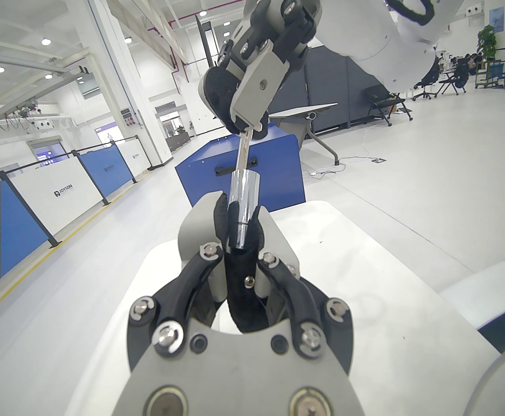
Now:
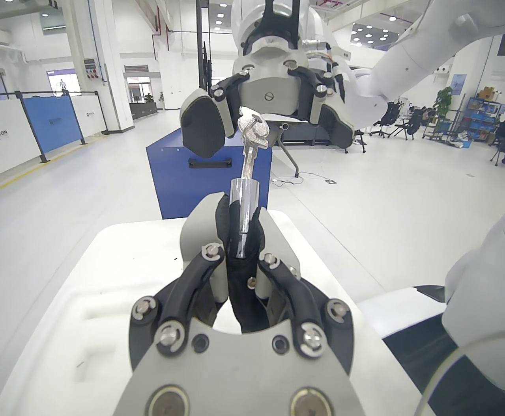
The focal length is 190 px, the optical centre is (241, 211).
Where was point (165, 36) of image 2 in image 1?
[182, 70]
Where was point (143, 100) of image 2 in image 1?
[176, 132]
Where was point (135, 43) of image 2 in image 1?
[159, 84]
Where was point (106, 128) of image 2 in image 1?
[151, 165]
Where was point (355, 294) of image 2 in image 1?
[436, 281]
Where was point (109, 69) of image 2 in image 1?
[143, 113]
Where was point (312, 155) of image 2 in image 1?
[350, 138]
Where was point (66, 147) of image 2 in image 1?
[122, 188]
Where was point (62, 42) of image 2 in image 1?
[100, 102]
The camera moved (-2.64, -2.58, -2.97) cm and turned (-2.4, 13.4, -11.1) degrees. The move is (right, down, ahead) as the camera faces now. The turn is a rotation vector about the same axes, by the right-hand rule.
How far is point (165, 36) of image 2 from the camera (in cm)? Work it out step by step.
In image 1: (182, 70)
Lens distortion: too large to triangulate
Estimated depth ~ 553.9 cm
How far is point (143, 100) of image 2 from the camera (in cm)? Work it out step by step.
In image 1: (176, 132)
Lens distortion: small
Corrected for the turn = (176, 132) rotated by (2.4, -13.4, 11.1) degrees = (140, 96)
Disparity in y = 96 - 100 = -4 px, too small to triangulate
Estimated depth ~ 621.9 cm
